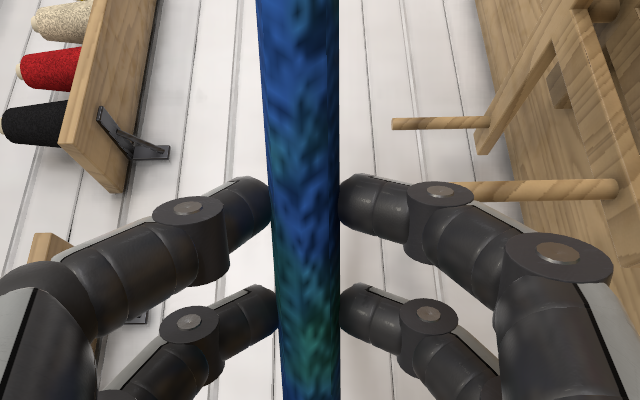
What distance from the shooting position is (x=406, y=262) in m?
0.55

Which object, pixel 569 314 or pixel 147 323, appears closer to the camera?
pixel 569 314

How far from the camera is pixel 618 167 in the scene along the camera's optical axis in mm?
288

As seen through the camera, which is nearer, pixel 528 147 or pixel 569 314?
pixel 569 314

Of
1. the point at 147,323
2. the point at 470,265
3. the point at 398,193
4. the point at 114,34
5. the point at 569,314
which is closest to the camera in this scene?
the point at 569,314

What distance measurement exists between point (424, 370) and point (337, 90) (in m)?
0.07

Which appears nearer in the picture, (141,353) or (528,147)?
(141,353)

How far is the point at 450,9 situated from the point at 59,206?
0.66 m

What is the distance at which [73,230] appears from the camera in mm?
573

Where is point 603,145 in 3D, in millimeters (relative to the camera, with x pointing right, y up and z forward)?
(194, 37, 303)

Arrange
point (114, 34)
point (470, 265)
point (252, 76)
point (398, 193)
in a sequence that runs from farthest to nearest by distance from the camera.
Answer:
1. point (252, 76)
2. point (114, 34)
3. point (398, 193)
4. point (470, 265)

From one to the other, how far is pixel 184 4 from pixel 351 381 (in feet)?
2.08

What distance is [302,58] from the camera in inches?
3.79

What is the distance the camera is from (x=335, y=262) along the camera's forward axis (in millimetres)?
124

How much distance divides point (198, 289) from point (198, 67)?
1.129 ft

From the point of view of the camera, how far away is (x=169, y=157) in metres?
0.62

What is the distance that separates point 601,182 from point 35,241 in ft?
1.58

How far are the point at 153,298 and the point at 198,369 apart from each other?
3.4 centimetres

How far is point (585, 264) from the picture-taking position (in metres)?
0.08

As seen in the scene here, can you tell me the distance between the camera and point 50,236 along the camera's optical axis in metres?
0.43

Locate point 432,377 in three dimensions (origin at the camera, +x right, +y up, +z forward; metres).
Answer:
(0.028, -0.044, 0.110)

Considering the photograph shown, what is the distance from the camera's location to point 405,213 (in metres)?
0.11

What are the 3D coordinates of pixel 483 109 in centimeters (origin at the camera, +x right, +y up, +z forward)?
(23.8, 13.2, 64.4)
